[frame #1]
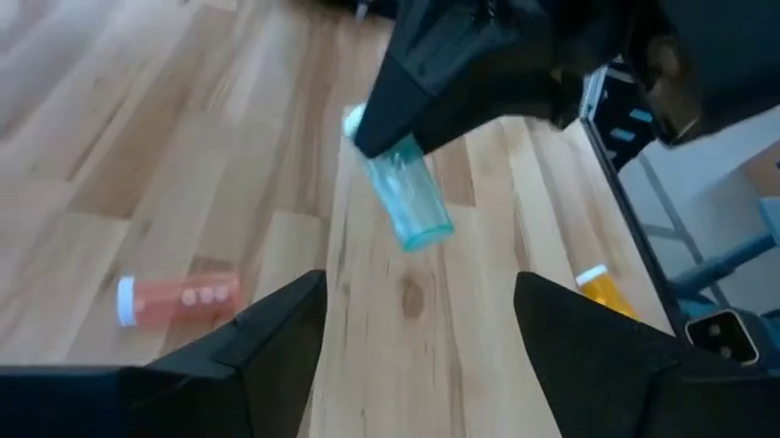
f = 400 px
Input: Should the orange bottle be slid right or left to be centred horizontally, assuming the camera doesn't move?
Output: Right.
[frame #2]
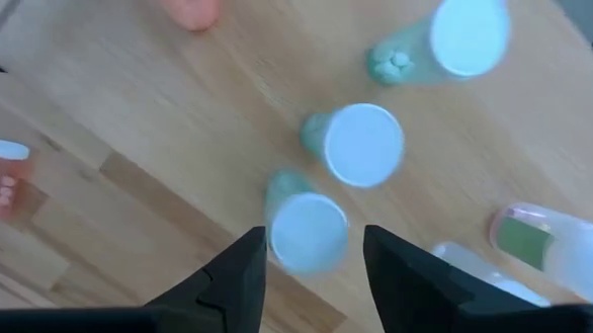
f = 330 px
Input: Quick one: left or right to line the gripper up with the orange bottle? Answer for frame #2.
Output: Left.
